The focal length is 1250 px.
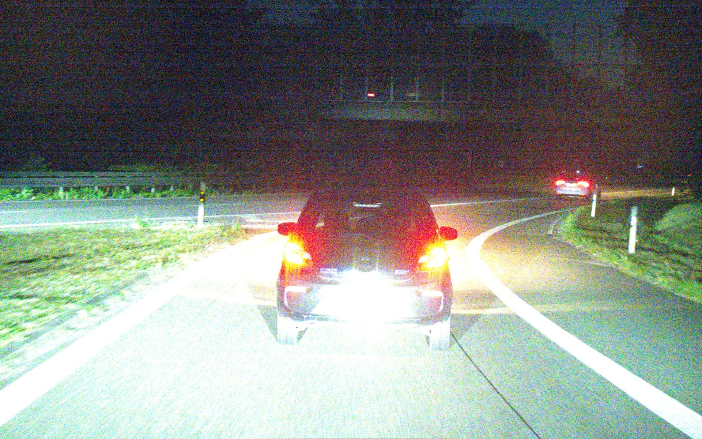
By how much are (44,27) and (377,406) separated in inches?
2394

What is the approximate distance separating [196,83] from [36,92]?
472 inches

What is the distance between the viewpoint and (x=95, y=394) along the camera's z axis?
8.98 meters

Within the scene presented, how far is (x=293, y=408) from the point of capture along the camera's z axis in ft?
28.2

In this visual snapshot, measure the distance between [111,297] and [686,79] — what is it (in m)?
29.5

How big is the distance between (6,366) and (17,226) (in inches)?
730

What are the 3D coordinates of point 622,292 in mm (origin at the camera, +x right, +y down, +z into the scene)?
(4166, 1176, 19066)

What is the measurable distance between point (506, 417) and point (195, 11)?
70978mm

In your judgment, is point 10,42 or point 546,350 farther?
point 10,42

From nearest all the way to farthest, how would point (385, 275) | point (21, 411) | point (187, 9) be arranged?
point (21, 411) < point (385, 275) < point (187, 9)

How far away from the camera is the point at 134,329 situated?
12.5m

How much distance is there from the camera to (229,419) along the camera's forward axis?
8.19 meters

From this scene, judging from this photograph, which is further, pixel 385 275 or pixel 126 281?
pixel 126 281

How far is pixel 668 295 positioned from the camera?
1941cm

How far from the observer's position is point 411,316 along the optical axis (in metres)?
10.4

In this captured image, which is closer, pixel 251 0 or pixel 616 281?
pixel 616 281

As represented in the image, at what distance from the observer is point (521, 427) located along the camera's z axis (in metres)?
8.21

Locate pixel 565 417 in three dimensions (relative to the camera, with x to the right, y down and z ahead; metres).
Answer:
(1.49, 1.38, 8.57)

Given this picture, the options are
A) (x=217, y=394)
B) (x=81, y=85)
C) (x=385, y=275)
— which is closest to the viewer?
(x=217, y=394)

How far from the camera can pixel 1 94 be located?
61.8m

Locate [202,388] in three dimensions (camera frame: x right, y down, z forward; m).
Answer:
(-1.09, 1.28, 9.30)

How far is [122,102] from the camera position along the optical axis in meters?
70.4

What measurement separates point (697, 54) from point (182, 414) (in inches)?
1281
